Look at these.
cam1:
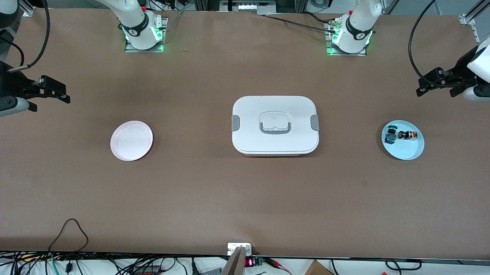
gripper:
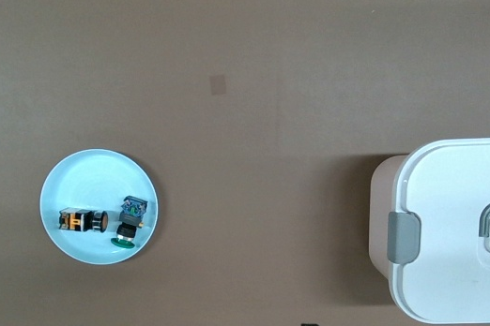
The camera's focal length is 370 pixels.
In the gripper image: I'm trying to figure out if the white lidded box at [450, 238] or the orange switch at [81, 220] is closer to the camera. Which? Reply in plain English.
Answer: the white lidded box
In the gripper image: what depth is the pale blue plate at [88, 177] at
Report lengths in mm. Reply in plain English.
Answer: Maybe 580 mm.
